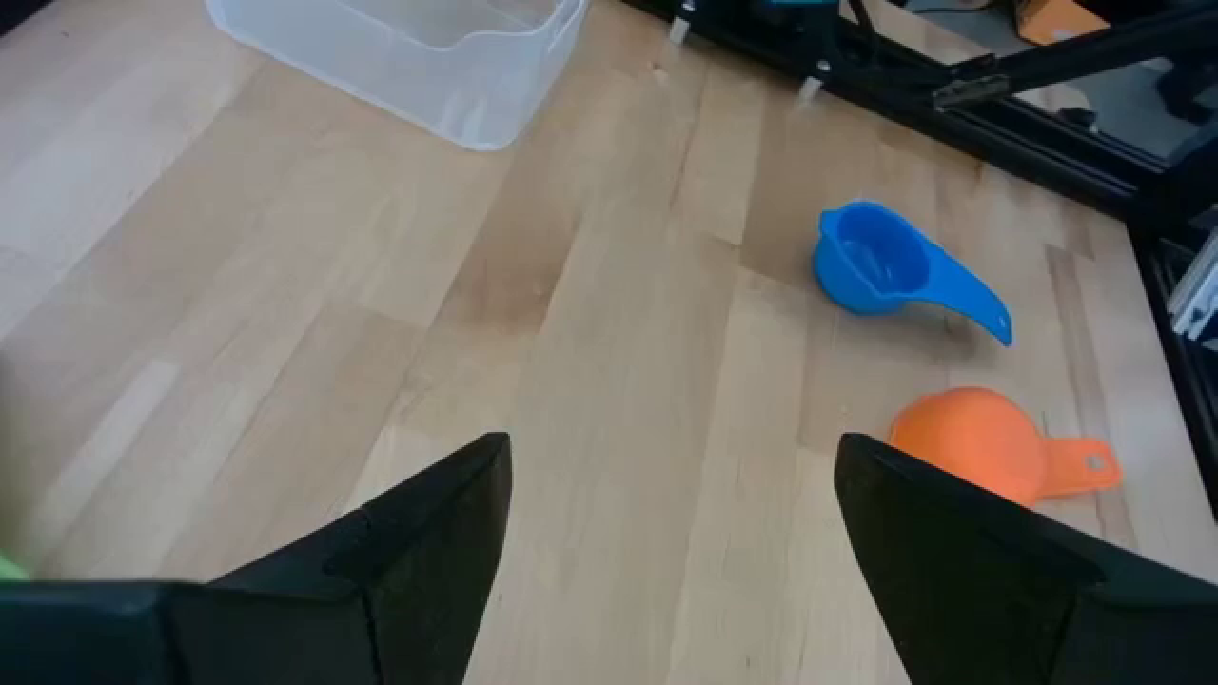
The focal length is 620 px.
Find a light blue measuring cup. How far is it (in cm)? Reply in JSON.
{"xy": [882, 267], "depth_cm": 36.5}
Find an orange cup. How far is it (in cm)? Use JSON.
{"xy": [962, 429], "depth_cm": 29.8}
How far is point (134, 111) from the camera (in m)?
0.292
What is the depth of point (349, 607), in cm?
5.5
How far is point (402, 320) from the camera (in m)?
0.283
